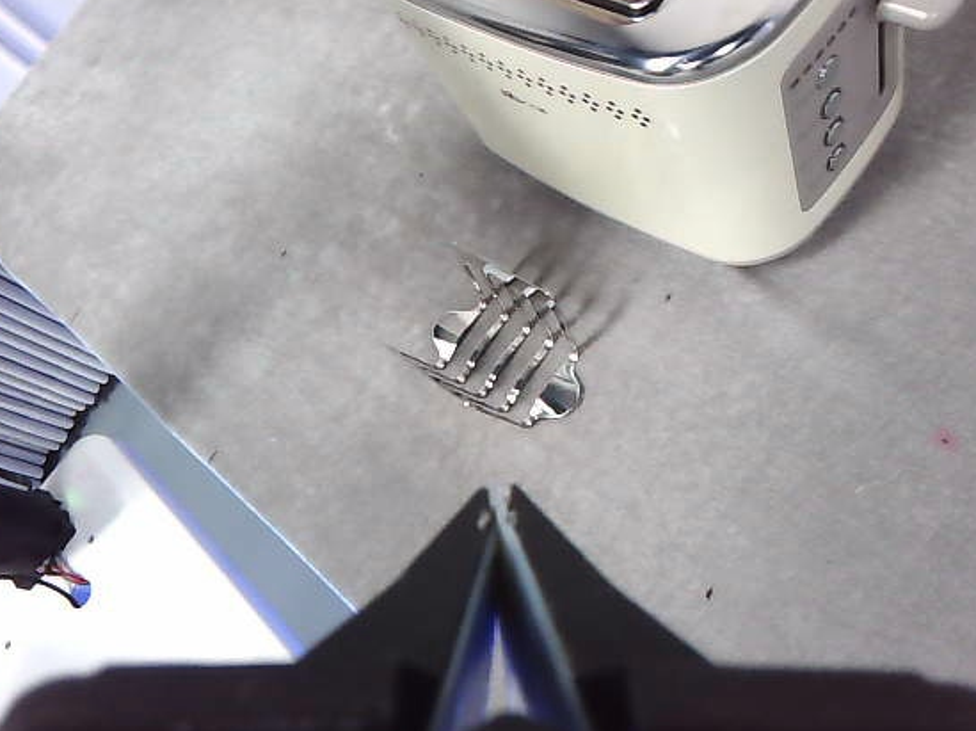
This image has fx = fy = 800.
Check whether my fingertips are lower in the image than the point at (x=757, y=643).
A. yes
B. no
B
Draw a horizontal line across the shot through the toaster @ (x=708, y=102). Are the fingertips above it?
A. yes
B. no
B
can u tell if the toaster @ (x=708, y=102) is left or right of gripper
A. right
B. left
A
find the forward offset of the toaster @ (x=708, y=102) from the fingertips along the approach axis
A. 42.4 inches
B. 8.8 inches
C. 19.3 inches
B
